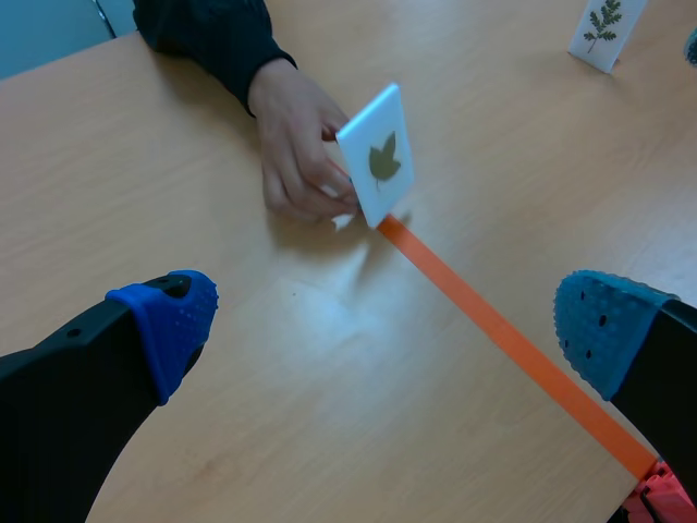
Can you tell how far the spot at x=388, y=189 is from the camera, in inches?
Approx. 12.9 inches
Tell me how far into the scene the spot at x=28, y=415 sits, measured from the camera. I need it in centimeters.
Approx. 6.2 centimeters
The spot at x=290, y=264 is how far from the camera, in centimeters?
Approx. 33.9 centimeters
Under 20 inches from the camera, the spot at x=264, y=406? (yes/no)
Yes
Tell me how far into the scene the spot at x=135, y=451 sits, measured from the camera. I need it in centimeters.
Approx. 27.0 centimeters
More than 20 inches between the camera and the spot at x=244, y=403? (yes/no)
No
